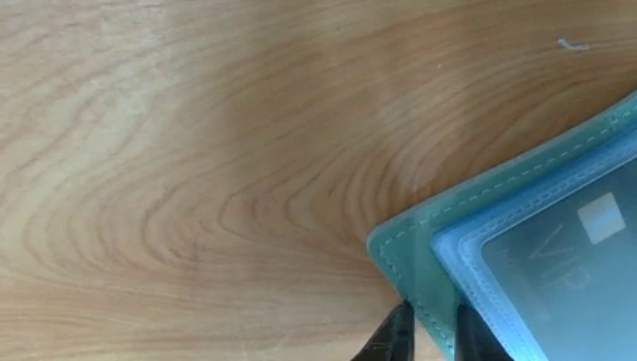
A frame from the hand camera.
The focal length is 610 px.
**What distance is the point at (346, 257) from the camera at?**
~13.9 centimeters

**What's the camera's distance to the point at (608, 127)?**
~12.2 centimeters

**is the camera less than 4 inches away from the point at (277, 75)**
No

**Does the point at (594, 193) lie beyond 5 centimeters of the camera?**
Yes

